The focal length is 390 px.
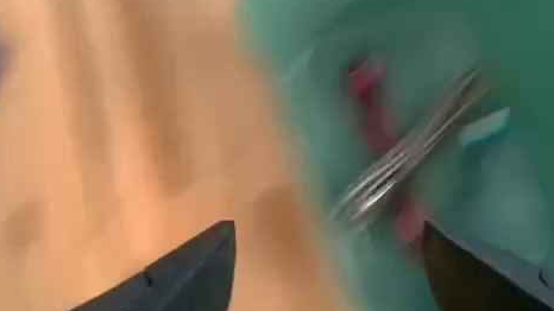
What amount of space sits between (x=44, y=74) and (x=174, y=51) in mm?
118

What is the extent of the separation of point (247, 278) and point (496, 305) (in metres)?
0.265

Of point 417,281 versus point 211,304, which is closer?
point 211,304

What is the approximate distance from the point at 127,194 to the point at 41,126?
100mm

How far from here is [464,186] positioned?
304mm

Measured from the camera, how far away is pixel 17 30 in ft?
1.190

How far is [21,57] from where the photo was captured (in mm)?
359

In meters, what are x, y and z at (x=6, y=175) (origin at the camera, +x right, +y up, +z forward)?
(-0.234, -0.017, 0.346)

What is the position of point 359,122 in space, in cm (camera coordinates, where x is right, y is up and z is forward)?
(6.8, 2.7, 31.6)

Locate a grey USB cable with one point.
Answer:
[410,151]

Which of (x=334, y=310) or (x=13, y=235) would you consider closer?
(x=334, y=310)

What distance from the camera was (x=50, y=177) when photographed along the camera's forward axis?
0.342m

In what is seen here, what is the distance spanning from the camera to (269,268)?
12.45 inches

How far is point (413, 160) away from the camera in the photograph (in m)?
0.298

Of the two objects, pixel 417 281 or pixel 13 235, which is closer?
pixel 417 281

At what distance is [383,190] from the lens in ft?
0.949

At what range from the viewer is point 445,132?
30.4cm

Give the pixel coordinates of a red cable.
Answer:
(369, 86)

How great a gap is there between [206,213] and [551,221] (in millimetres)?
270
